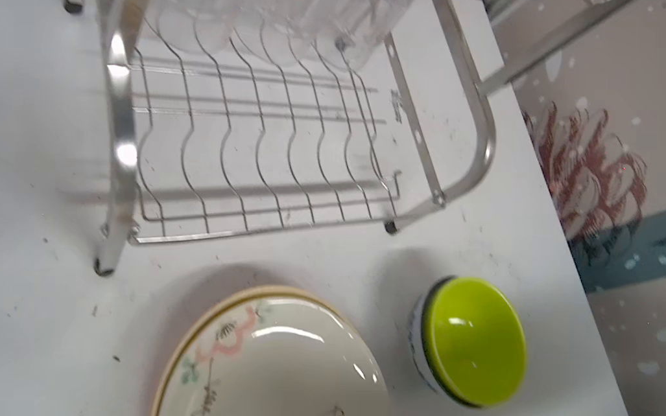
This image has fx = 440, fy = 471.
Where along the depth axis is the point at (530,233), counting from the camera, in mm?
671 mm
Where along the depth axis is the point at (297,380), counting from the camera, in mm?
355 mm
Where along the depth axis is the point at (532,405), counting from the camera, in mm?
551 mm
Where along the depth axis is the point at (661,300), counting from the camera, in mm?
691 mm
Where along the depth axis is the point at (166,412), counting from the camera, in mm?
282 mm
